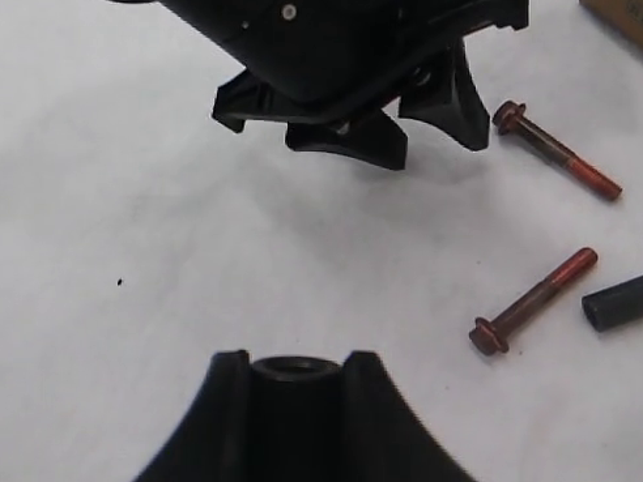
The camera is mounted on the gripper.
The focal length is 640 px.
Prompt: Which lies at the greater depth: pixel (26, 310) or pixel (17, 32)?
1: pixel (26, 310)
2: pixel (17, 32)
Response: 2: pixel (17, 32)

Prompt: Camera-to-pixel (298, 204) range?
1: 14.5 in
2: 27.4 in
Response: 1: 14.5 in

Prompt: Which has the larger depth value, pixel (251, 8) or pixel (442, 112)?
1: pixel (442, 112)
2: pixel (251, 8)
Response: 1: pixel (442, 112)

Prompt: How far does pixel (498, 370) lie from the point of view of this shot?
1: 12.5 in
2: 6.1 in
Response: 1: 12.5 in

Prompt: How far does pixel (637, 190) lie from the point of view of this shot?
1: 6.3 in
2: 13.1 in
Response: 2: 13.1 in

